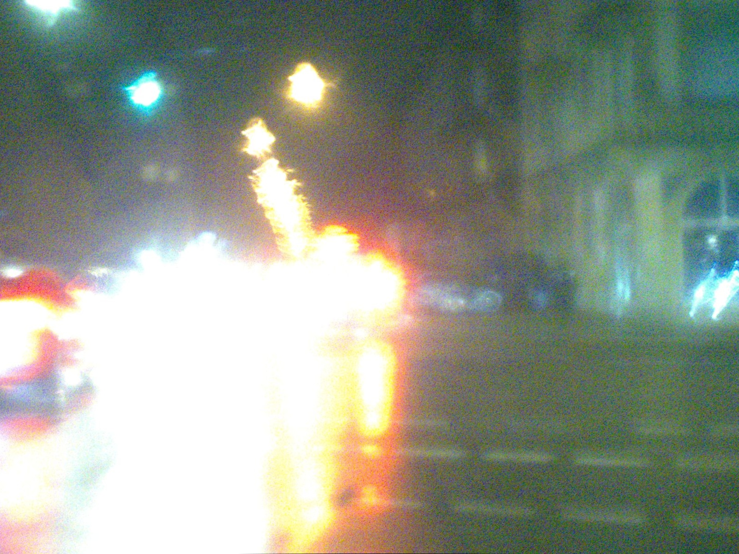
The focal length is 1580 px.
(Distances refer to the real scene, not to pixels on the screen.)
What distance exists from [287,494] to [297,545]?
144 cm

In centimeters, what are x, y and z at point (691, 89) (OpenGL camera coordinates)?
(822, 477, -4045)

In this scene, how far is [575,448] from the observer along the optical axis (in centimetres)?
1155

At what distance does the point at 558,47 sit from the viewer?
5184 cm

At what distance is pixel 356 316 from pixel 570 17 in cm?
2228

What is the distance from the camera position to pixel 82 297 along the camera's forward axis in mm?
16485

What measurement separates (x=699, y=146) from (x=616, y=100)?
2.42 meters

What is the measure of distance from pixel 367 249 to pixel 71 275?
16887 millimetres

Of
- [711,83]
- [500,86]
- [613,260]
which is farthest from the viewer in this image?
[500,86]

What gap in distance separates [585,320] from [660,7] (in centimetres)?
832

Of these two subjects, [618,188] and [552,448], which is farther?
[618,188]

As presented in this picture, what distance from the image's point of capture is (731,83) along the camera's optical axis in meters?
40.2

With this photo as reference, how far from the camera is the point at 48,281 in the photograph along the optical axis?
16462mm

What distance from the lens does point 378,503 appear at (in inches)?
353

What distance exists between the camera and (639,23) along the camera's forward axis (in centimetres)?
4218

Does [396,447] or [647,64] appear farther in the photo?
[647,64]

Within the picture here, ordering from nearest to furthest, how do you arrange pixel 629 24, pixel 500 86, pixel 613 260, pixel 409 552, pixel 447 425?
pixel 409 552, pixel 447 425, pixel 629 24, pixel 613 260, pixel 500 86

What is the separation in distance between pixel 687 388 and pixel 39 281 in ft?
88.2

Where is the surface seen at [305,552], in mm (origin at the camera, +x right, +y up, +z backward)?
(-309, -1326, -7675)

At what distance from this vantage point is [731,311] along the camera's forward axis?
131ft

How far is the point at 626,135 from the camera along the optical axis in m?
40.9

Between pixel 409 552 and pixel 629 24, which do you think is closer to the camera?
pixel 409 552

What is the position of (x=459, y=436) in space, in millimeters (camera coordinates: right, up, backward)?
(676, -1183, -11824)
